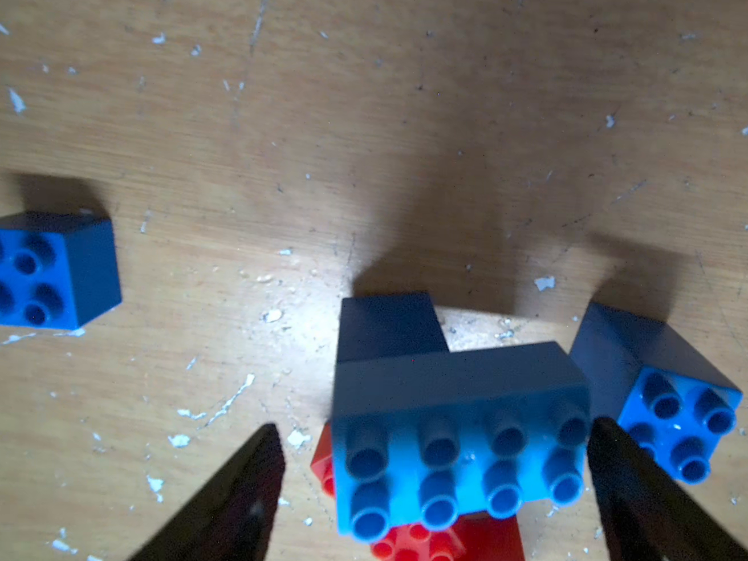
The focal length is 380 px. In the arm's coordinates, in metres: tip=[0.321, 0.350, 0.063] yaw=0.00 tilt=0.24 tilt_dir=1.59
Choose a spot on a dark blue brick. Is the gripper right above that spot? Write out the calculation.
Dark blue brick: at (385, 325)
Going straight down, the gripper lands at: (429, 442)
Offset right in the image: about -0.014 m
Offset up in the image: about 0.015 m
Image right, in the arm's axes = (cos(yaw), sin(yaw)) = (cos(0.00), sin(0.00)) = (1.000, 0.000)
Image up, in the arm's axes = (-sin(yaw), cos(yaw)) = (0.000, 1.000)
Move = offset right * image right + offset up * image up = -0.014 * (1.000, 0.000) + 0.015 * (0.000, 1.000) = (-0.014, 0.015) m
Target = tip + move = (0.321, 0.350) + (-0.014, 0.015) = (0.307, 0.365) m
Distance to move = sqrt((-0.014)^2 + 0.015^2) = 0.021 m
Lined up (within 0.02 m)? 0.021 >= 0.02, so no
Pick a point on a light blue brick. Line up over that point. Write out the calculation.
Light blue brick: at (459, 453)
Going straight down, the gripper lands at: (429, 442)
Offset right in the image: about 0.006 m
Offset up in the image: about 0.012 m (measured parallel to the ground, though from here the point appears below the landing spot)
Image right, in the arm's axes = (cos(yaw), sin(yaw)) = (cos(0.00), sin(0.00)) = (1.000, 0.000)
Image up, in the arm's axes = (-sin(yaw), cos(yaw)) = (0.000, 1.000)
Move = offset right * image right + offset up * image up = 0.006 * (1.000, 0.000) + 0.012 * (0.000, 1.000) = (0.006, 0.012) m
Target = tip + move = (0.321, 0.350) + (0.006, 0.012) = (0.327, 0.362) m
Distance to move = sqrt(0.006^2 + 0.012^2) = 0.013 m
Lined up before the move (within 0.02 m)? 0.013 < 0.02, so yes
